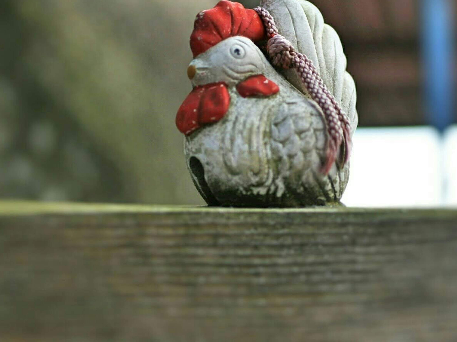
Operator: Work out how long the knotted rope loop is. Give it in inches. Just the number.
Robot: 1.7
